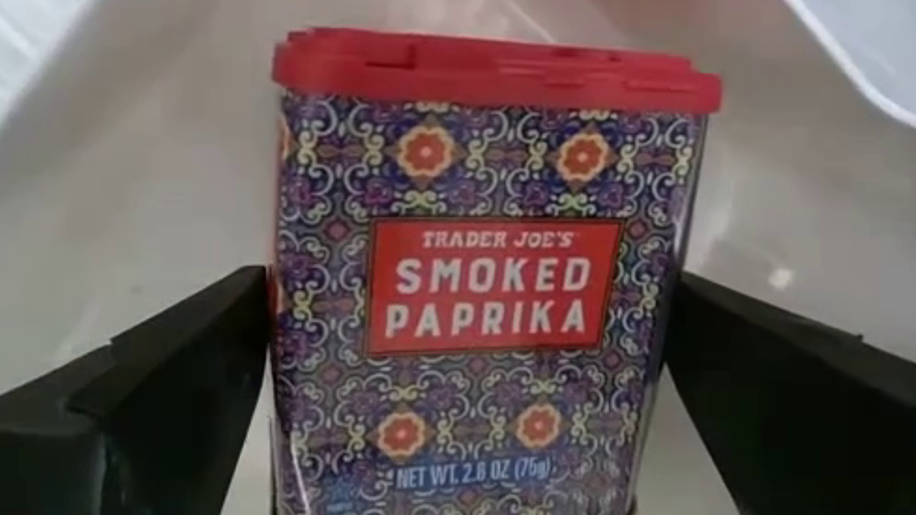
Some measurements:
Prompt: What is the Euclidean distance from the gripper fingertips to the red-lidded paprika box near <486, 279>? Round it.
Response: roughly 2 cm

